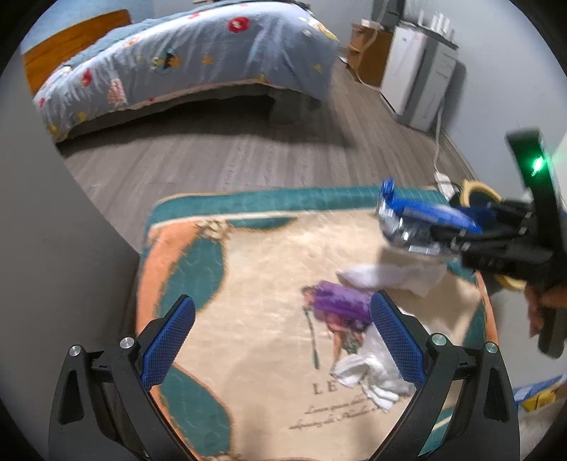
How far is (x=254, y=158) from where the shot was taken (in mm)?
711

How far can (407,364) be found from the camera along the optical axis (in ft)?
0.212

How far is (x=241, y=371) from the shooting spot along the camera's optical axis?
193mm

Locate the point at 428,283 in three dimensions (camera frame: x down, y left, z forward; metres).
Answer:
(0.062, -0.181, 0.225)

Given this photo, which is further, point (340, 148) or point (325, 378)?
point (340, 148)

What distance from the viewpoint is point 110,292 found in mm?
295

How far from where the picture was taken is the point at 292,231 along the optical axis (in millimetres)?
282

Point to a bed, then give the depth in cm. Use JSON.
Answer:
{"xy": [198, 57], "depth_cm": 56.2}

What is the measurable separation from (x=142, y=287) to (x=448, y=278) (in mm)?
420

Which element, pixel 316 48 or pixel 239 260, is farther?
pixel 316 48

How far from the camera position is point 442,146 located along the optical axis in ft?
2.946

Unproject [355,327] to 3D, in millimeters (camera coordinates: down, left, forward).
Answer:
(107, -82, 225)

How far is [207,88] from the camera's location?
66.8cm

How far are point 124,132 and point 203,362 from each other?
3.925 ft

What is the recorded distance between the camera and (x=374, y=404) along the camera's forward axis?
0.172m

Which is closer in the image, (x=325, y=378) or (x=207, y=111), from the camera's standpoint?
(x=325, y=378)

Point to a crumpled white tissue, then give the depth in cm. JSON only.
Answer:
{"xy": [369, 372], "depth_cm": 18.0}

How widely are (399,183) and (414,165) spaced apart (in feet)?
0.600

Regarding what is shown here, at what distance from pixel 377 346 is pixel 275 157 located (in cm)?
66.3
